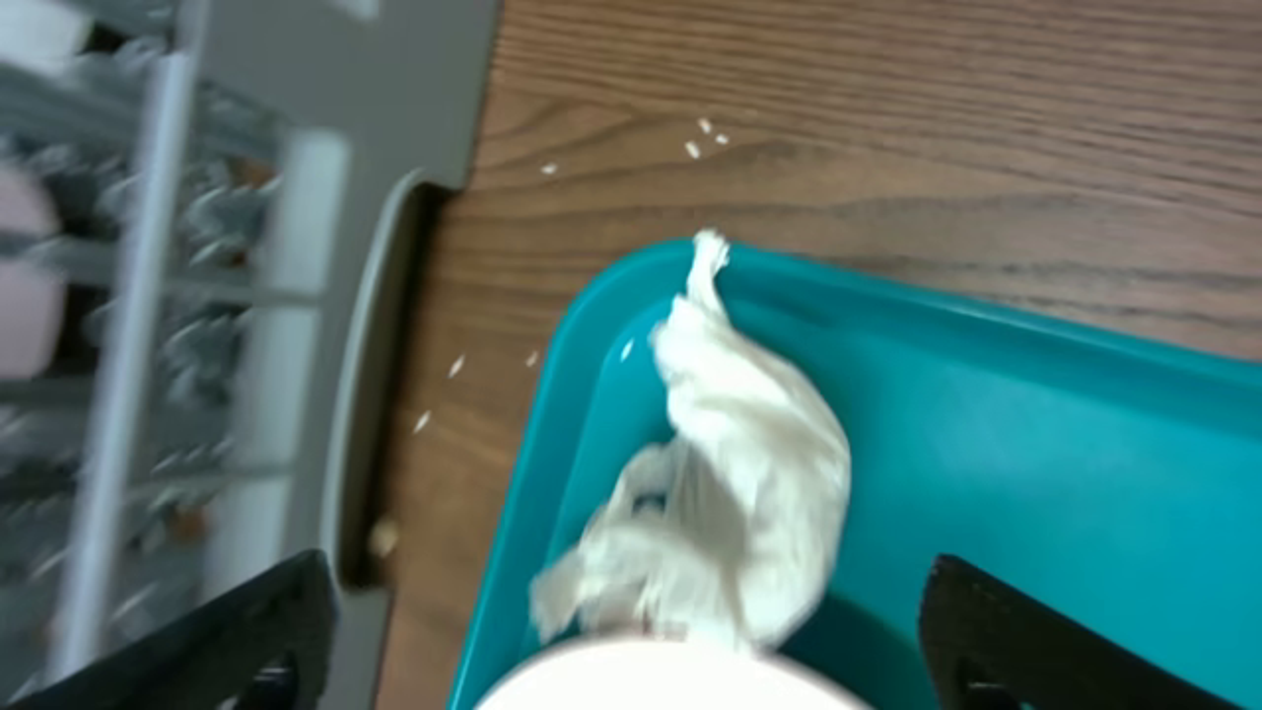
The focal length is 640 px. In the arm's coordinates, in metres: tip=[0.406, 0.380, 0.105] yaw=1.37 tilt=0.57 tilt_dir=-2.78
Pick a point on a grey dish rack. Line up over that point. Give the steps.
Grey dish rack: pixel (312, 95)
Going straight down, the gripper lands at: (722, 498)
Gap right in the image ≈ -0.108 m
Gap up in the image ≈ 0.110 m
Image right, in the arm's axes = (cos(yaw), sin(yaw)) = (cos(1.37), sin(1.37)) = (0.199, 0.980)
Image up, in the arm's axes = (-sin(yaw), cos(yaw)) = (-0.980, 0.199)
Move = gap right × image right + gap up × image up = -0.108 × (0.199, 0.980) + 0.110 × (-0.980, 0.199) = (-0.129, -0.084) m
Target = tip + move = (0.406, 0.380) + (-0.129, -0.084) = (0.277, 0.296) m
Distance to move = √((-0.129)² + (-0.084)²) = 0.154 m
Lined up already (within 0.02 m)? 0.154 ≥ 0.02, so no
